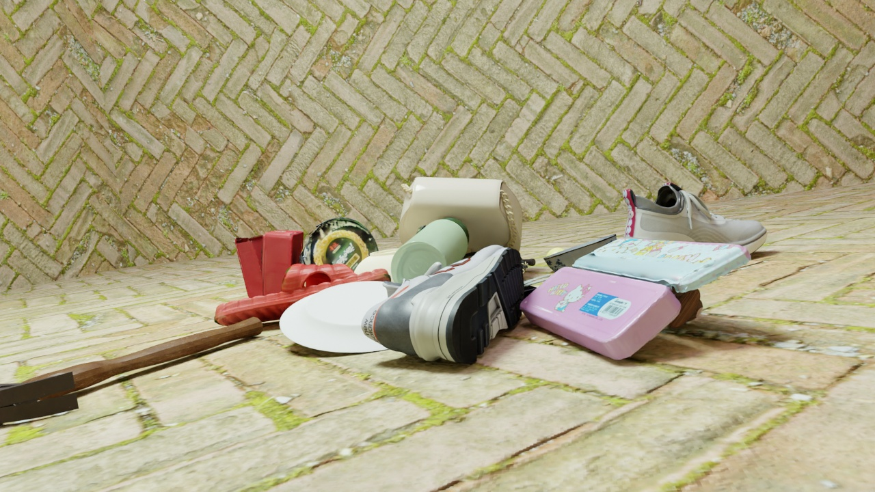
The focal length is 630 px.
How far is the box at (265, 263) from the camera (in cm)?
115.1
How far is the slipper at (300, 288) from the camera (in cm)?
87.4
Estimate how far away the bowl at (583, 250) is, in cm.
94.6
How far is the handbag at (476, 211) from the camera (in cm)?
109.4
